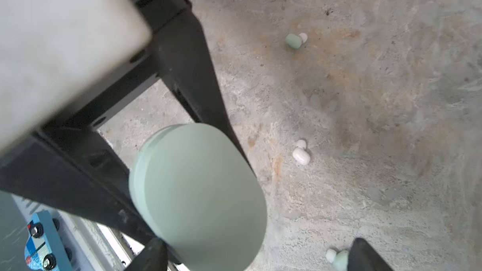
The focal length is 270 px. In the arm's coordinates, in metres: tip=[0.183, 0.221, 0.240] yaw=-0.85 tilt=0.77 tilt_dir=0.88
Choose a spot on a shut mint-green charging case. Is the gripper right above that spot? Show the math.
Shut mint-green charging case: at (199, 199)
Spot straight below the gripper: (255, 245)
Gap right in the image ≈ -0.020 m
Gap up in the image ≈ 0.017 m
Image right, in the arm's axes = (cos(yaw), sin(yaw)) = (cos(-0.85), sin(-0.85)) = (0.660, -0.751)
Image up, in the arm's axes = (-sin(yaw), cos(yaw)) = (0.751, 0.660)
Move = gap right × image right + gap up × image up = -0.020 × (0.660, -0.751) + 0.017 × (0.751, 0.660) = (0.000, 0.026) m
New position = tip + move = (0.183, 0.221) + (0.000, 0.026) = (0.183, 0.247) m
Length of the move = √(0.000² + 0.026²) = 0.026 m
Lined up (within 0.02 m)? 0.026 ≥ 0.02, so no
